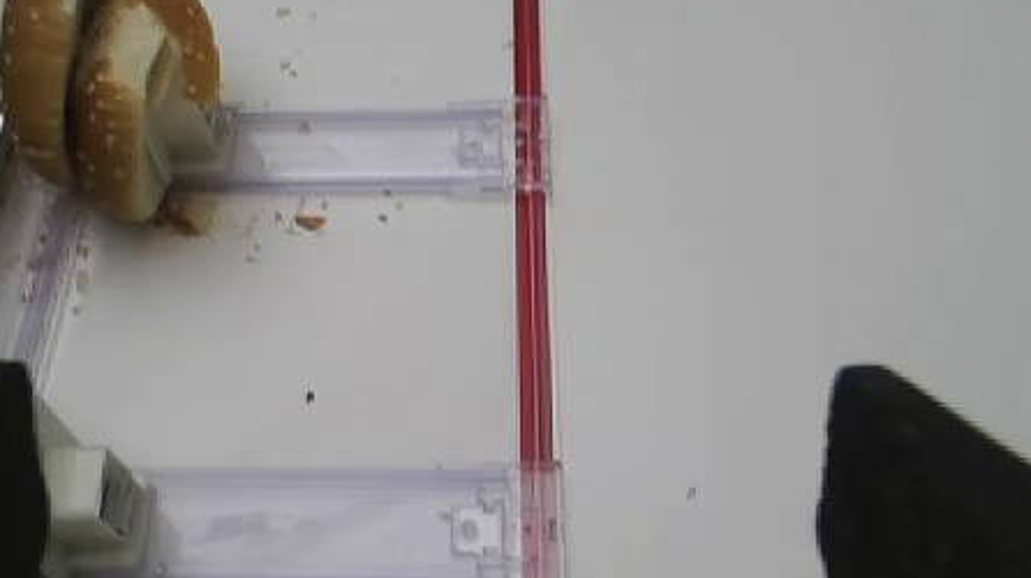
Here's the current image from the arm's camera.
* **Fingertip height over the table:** 21.9 centimetres
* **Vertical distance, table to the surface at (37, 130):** 6.1 centimetres
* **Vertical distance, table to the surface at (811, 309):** 0.0 centimetres
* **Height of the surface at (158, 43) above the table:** 7.9 centimetres
